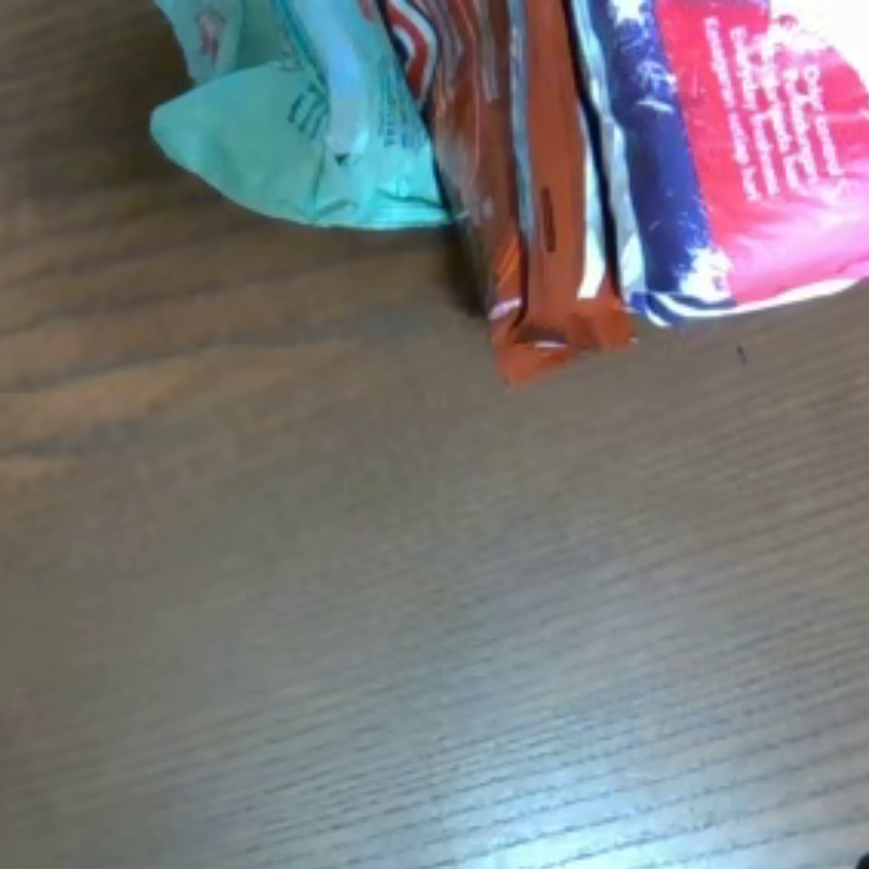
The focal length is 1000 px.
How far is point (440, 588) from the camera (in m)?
0.270
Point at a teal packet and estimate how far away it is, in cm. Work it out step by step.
Position in the image: (293, 127)
Edge pixels: (155, 115), (419, 115)
Size in pixels = 419 − 155 = 264 px
Real size ≈ 6.4 cm
Depth = focal length × real size ÷ size in pixels = 1000 × 6.4 ÷ 264 = 24.2 cm
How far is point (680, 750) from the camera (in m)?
0.269
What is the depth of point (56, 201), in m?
0.268
